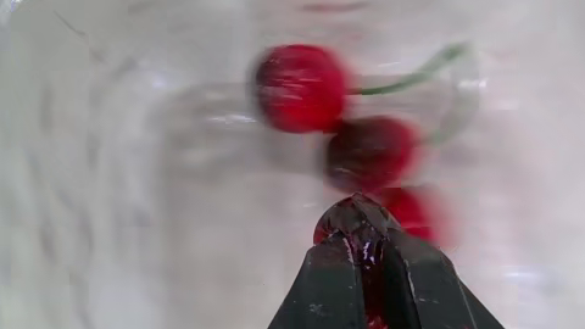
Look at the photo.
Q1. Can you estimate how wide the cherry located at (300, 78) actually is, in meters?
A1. Somewhere near 0.028 meters.

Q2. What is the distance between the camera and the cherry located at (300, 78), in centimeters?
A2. It's 13.9 centimeters away.

